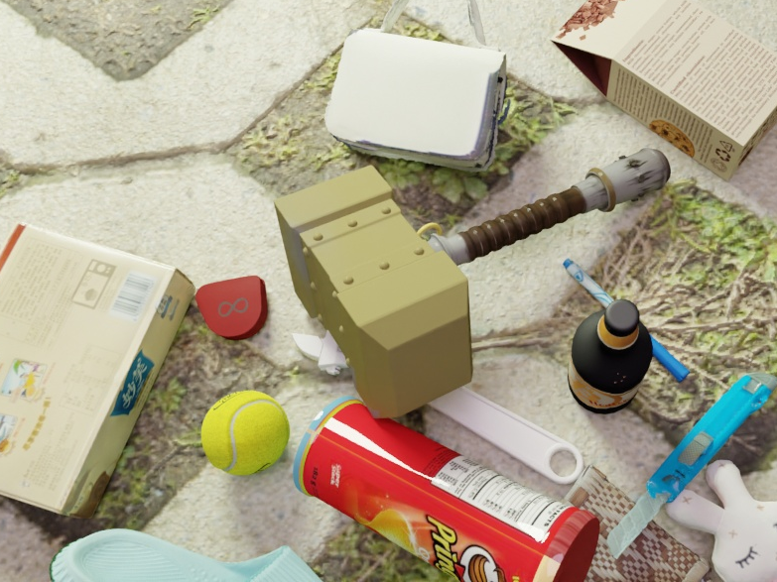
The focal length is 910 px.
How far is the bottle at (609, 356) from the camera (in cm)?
67.1
